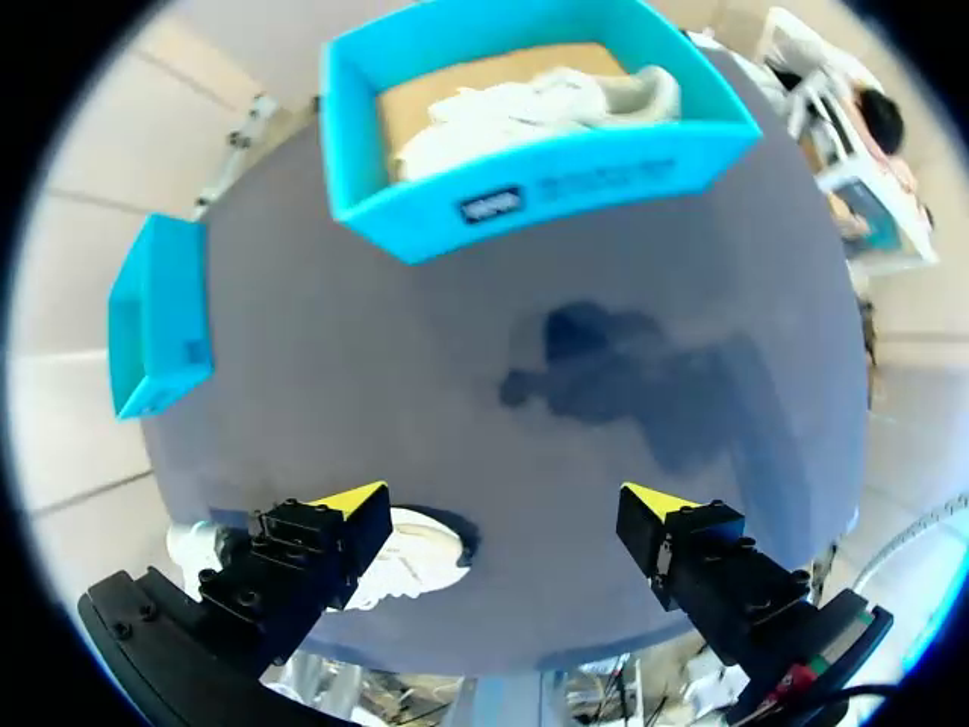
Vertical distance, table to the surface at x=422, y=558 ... 6.6cm.
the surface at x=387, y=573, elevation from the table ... 8.1cm.
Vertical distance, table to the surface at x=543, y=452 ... 0.0cm.
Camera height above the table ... 32.4cm.
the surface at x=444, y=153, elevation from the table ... 7.2cm.
